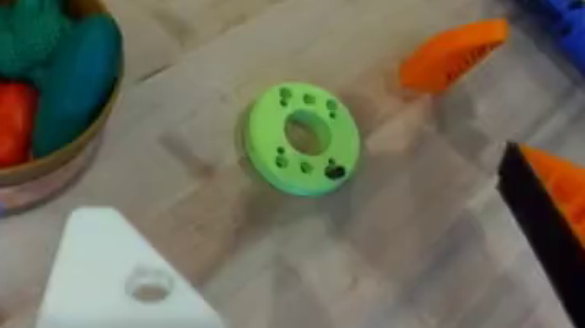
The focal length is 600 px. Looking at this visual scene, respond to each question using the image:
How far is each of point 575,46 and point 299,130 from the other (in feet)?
0.998

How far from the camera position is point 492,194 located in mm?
515

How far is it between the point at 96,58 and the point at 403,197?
0.275 meters

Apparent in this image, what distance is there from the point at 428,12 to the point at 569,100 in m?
0.159

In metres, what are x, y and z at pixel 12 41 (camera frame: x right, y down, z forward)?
(-0.152, -0.067, 0.309)

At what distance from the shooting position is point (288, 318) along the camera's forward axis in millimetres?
404

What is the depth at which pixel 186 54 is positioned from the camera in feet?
1.480

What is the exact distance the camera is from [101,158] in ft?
1.291

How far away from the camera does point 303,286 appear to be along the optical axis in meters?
0.417

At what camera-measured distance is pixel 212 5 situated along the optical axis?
1.571 feet

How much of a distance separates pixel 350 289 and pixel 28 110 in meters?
0.247

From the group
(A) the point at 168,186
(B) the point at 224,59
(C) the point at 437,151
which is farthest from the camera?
(C) the point at 437,151

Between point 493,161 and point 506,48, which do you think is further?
point 506,48

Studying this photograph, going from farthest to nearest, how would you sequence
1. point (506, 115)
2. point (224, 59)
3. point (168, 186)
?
point (506, 115), point (224, 59), point (168, 186)

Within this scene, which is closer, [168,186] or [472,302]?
[168,186]

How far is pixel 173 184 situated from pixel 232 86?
0.096 m

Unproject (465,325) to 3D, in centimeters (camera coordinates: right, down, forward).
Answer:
(12.4, 11.7, 45.7)

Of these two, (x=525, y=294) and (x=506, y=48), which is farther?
(x=506, y=48)

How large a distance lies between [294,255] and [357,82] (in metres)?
0.164

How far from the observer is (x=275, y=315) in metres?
0.401

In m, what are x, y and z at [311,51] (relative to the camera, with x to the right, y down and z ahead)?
(0.015, -0.094, 0.499)

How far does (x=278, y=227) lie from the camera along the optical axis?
0.426m

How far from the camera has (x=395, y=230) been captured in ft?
1.523
